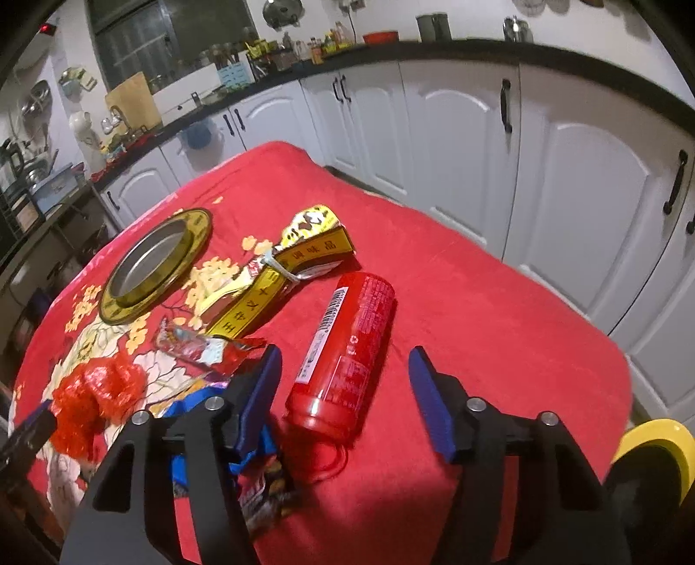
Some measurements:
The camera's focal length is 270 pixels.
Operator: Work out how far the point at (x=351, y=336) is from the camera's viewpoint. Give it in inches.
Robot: 4.9 inches
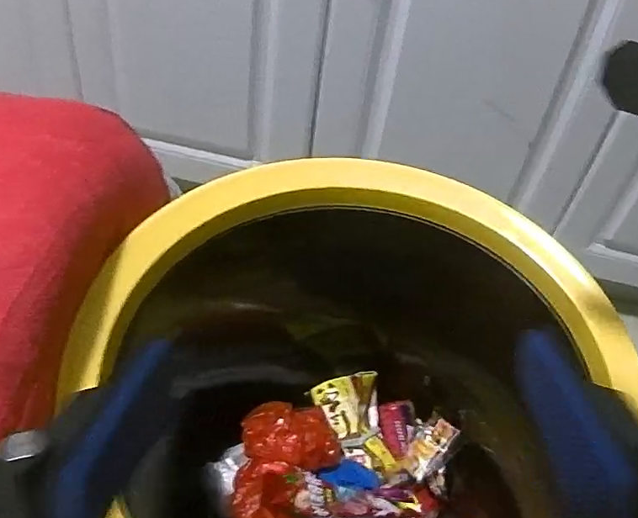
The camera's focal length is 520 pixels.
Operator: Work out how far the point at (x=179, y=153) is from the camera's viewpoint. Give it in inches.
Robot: 31.9 inches
